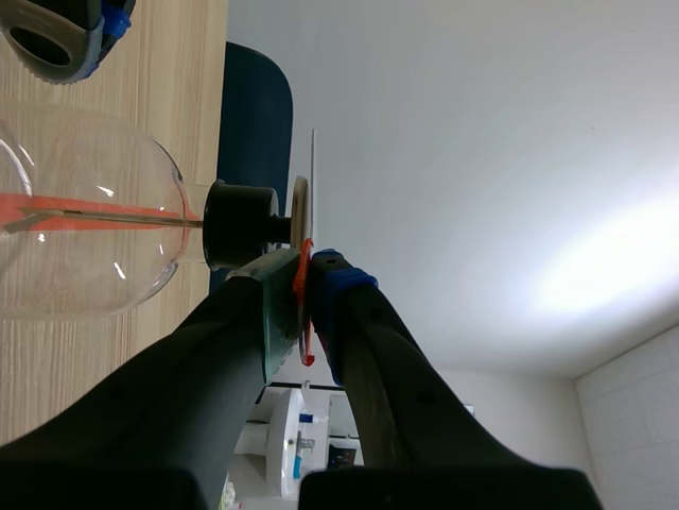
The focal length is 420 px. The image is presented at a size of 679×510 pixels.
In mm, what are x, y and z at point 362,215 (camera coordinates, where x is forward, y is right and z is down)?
(1407, 56, -126)

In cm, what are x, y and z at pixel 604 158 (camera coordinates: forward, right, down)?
(113.5, 71.5, -25.8)

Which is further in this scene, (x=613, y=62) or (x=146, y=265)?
(x=613, y=62)

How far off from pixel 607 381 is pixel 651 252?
1.160m

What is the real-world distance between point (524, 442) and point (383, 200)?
1.890 m

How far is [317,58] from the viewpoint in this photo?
95.4 centimetres

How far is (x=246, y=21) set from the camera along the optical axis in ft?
2.934

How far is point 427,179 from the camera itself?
1.248 metres

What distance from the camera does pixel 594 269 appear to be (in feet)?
5.135

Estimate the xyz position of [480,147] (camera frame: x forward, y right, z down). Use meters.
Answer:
(1.134, 0.368, -0.288)

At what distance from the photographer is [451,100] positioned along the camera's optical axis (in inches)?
40.26

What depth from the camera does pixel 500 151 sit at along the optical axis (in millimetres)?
1144

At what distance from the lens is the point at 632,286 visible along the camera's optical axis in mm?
1642

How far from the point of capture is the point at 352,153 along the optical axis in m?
1.184

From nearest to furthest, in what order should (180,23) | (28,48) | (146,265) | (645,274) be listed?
(28,48), (146,265), (180,23), (645,274)

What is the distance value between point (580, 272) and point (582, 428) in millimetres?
1377

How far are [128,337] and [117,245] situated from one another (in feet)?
0.764

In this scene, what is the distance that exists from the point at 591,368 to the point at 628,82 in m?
1.935

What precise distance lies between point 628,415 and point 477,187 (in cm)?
170.4

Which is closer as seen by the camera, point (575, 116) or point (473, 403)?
point (575, 116)

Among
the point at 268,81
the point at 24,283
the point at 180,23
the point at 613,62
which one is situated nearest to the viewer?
the point at 24,283

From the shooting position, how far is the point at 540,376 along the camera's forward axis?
255.2cm

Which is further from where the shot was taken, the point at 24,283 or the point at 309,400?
the point at 309,400
